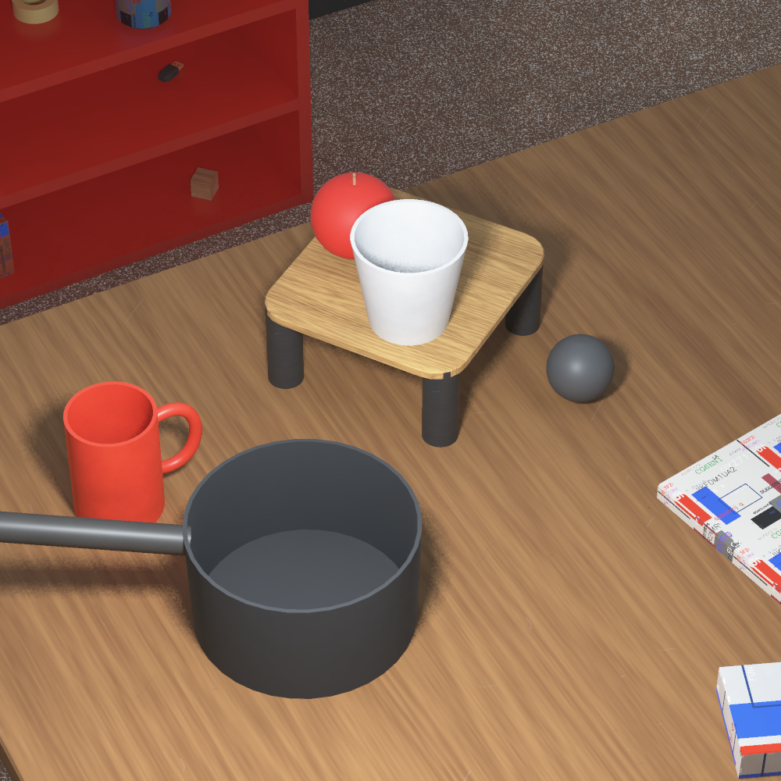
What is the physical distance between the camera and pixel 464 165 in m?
3.344

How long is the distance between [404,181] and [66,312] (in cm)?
120.0

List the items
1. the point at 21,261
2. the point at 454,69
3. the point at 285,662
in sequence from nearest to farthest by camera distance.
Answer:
the point at 285,662 → the point at 21,261 → the point at 454,69

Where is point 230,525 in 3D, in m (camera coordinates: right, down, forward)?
(-0.118, 0.100, 1.953)

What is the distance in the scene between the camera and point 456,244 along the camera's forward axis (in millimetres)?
2010

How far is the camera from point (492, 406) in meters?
2.090

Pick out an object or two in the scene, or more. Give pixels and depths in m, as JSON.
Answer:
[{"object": "pot", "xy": [282, 557], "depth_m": 1.967}, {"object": "ball", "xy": [580, 368], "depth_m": 2.056}]

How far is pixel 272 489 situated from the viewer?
195.4 centimetres

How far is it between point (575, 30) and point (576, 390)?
157.0cm

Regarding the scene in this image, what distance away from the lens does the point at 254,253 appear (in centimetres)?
222.5

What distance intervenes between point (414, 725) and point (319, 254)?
16.91 inches

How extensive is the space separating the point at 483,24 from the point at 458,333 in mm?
1597

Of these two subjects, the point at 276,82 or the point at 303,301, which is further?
the point at 276,82

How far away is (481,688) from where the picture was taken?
188.1 cm

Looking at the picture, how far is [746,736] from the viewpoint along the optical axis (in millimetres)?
1814

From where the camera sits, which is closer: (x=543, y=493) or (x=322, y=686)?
(x=322, y=686)

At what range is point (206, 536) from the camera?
1.929m

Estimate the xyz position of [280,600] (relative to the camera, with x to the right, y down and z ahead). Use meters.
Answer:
(-0.081, 0.154, 1.936)
